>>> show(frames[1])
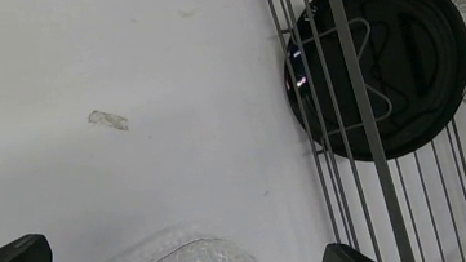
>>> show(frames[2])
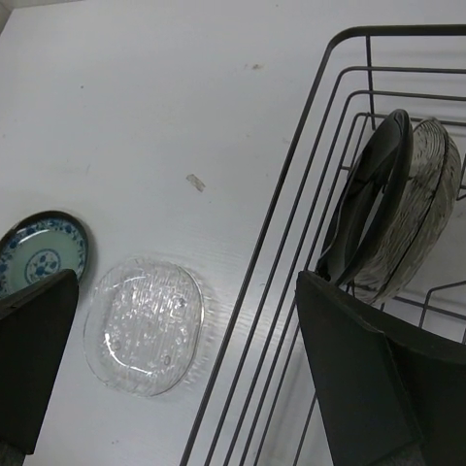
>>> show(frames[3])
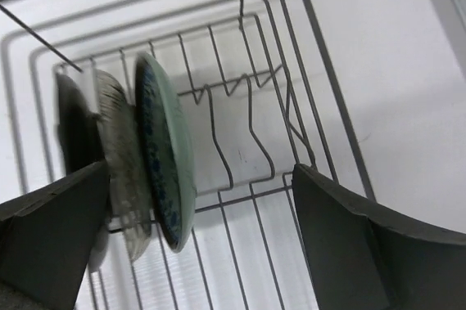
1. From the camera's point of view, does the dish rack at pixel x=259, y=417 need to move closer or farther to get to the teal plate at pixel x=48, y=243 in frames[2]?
farther
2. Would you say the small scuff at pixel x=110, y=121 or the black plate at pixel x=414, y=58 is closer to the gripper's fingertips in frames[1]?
the small scuff
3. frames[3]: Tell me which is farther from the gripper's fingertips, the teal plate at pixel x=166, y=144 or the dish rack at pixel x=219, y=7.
the dish rack
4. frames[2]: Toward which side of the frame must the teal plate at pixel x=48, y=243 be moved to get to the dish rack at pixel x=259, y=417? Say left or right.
right
